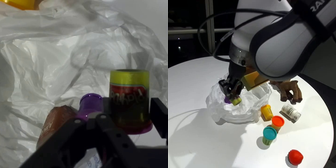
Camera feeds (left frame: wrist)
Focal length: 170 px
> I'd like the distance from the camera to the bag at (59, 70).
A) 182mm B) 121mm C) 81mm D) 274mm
D
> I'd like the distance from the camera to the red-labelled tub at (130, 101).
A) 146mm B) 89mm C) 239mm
A
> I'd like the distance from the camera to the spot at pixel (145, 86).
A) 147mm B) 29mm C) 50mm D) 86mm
A
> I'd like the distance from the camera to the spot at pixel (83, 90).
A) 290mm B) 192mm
A
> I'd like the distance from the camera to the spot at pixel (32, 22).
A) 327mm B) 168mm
B
